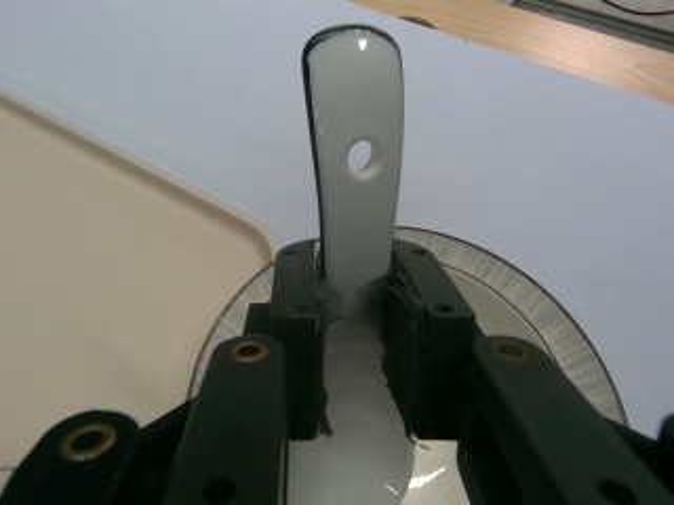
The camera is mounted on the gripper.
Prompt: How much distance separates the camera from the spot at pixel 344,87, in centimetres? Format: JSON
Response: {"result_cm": 8.2}

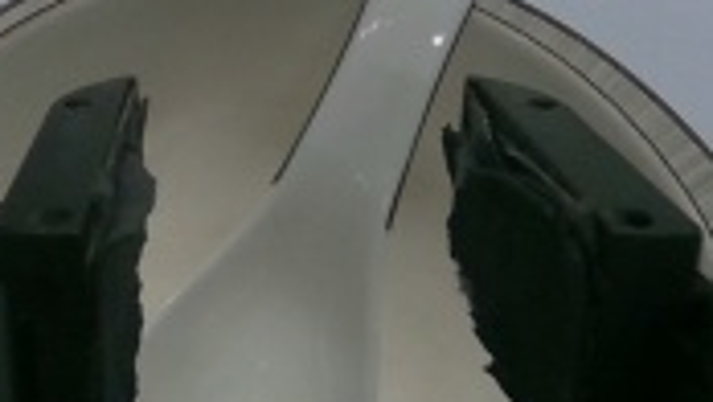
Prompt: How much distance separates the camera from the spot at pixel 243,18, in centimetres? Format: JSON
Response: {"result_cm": 13.9}

